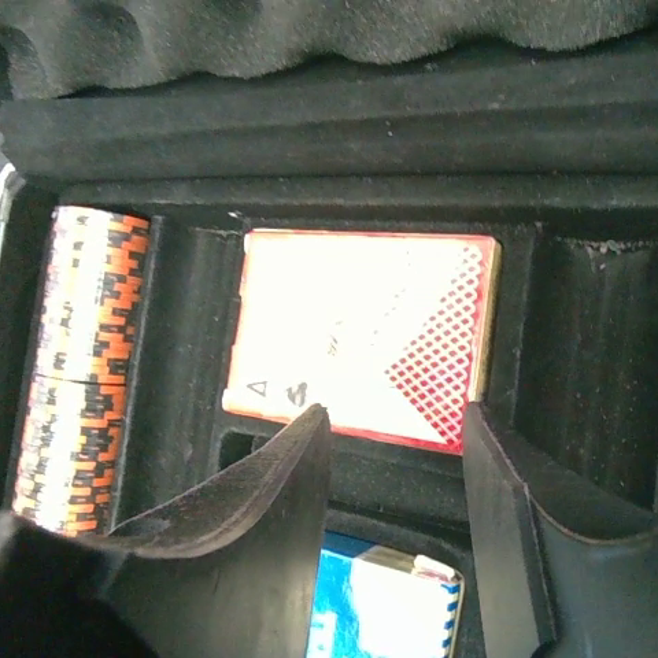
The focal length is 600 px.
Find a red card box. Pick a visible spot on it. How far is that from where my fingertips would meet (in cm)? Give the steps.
Where the fingertips would meet: pixel (396, 411), depth ≈ 14.9 cm
Red card box: pixel (370, 331), depth ≈ 18.9 cm
Ahead = object depth − fingertip depth = 18.9 − 14.9 = 4.0 cm
Right of the fingertips ≈ -0.9 cm
Down from the fingertips ≈ -2.0 cm
Total distance = √(ahead² + right² + down²) = √(4.0² + (-0.9)² + (-2.0)²) = 4.6 cm
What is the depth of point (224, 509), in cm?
7.9
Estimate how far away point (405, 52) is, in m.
0.169
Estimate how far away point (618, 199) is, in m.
0.155
